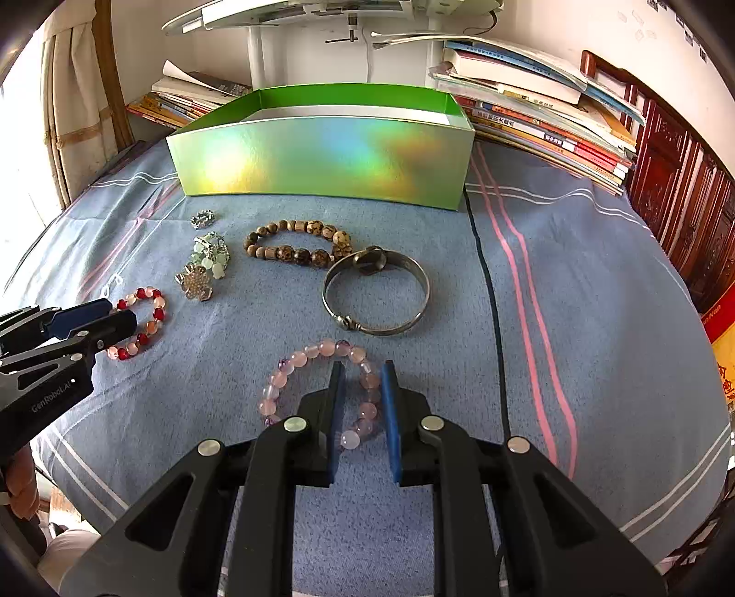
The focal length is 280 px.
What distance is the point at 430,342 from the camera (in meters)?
0.143

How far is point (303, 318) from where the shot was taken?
0.503 feet

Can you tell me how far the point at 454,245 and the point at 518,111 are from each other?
250 millimetres

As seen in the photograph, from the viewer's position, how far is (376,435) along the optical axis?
11.2 cm

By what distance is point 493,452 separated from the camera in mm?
67

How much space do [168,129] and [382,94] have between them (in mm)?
508

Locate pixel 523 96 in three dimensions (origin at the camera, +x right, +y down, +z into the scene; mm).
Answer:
(196, -247, 237)

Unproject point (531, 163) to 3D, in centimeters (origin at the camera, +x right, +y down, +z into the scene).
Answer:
(21.8, -17.5, 28.9)

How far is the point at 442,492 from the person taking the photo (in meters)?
0.051

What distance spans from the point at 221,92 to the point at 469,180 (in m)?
0.499

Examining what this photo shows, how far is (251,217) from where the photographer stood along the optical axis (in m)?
0.216

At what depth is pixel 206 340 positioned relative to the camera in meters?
0.142

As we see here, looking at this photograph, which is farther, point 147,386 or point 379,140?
point 379,140

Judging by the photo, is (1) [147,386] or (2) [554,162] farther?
(2) [554,162]

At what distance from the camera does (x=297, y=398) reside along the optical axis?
124 mm

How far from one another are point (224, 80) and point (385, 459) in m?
0.764

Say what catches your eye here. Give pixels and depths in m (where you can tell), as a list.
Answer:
- pink bracelet [327,348]
- brown bead bracelet [299,244]
- open green box [322,156]: 0.200 m
- metal bangle [377,294]

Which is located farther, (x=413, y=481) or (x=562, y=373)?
(x=562, y=373)
